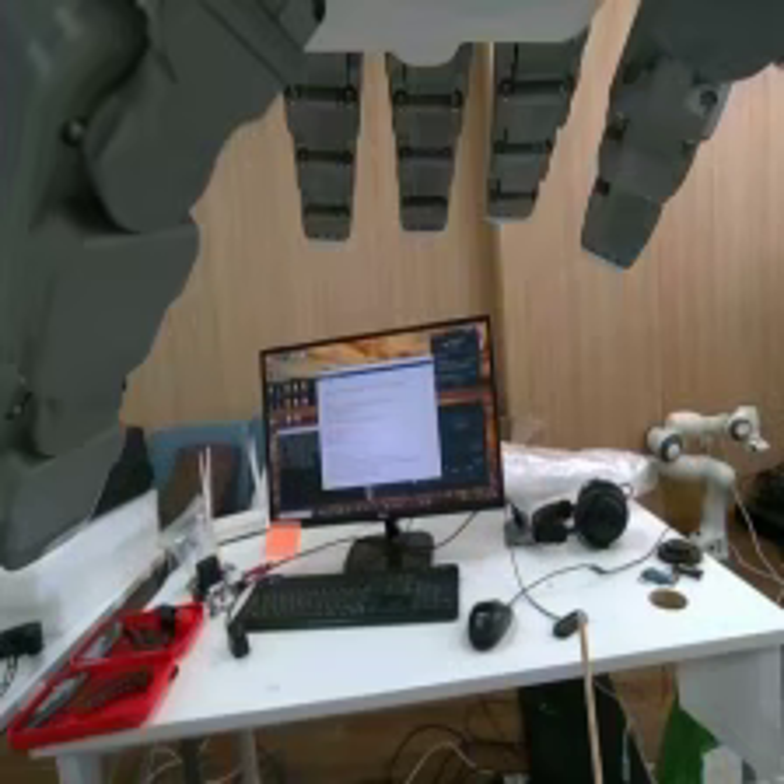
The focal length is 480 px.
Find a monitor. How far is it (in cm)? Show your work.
Pixel: (397, 425)
Edges: (266, 455), (500, 437)
Apparent size = √((500 - 266)² + (455 - 437)²) = 235 px
Actual size ≈ 52.2 cm
Distance from the camera = focal length · actual size / apparent size = 480 · 52.2 / 235 = 106.6 cm
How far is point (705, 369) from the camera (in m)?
2.543
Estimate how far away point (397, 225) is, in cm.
257.8
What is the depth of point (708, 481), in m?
2.365
